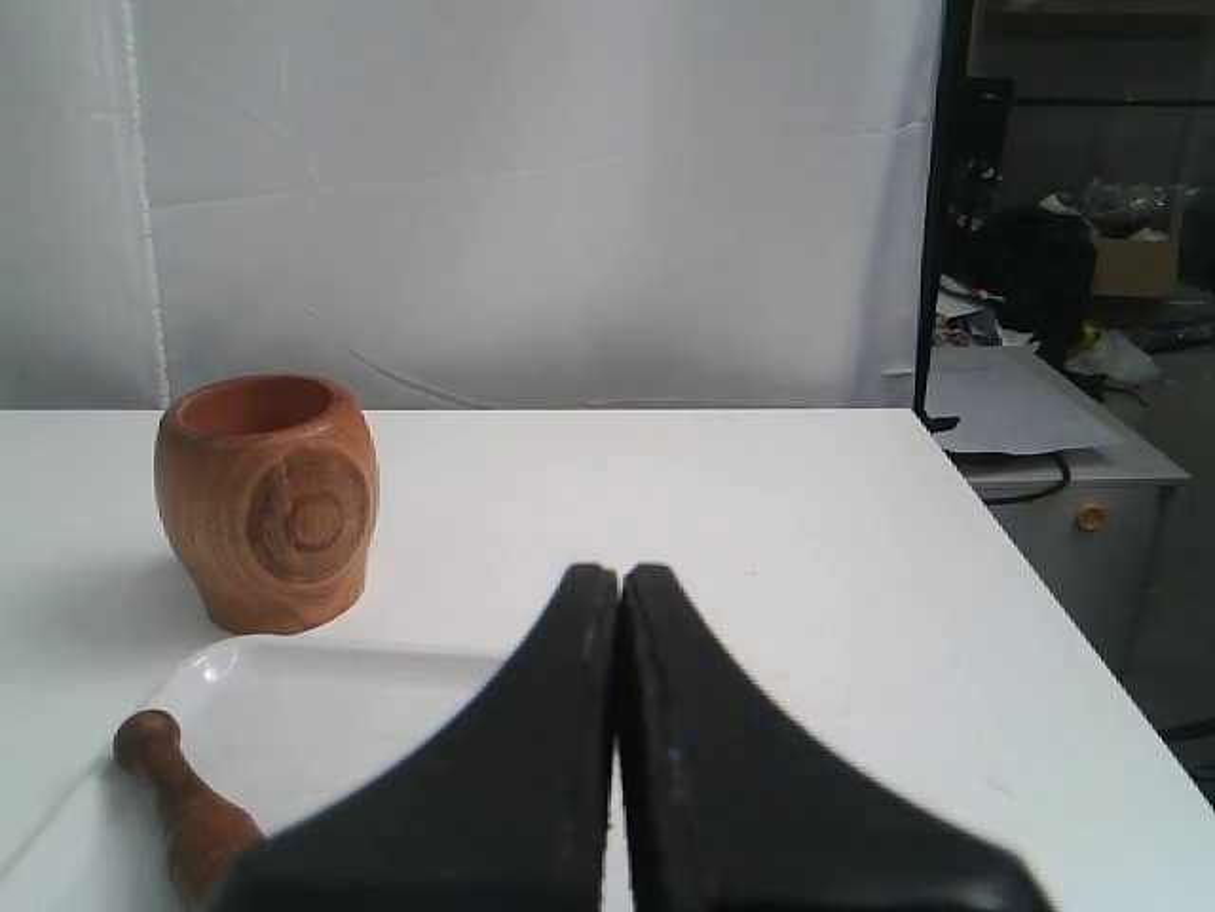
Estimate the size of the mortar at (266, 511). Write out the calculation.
Real span: about 13.4 cm
Edges: (266, 375), (266, 633)
Apparent span = 633 - 375 = 258 px
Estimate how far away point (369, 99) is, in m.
0.73
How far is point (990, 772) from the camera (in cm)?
39.0
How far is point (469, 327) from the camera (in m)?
0.80
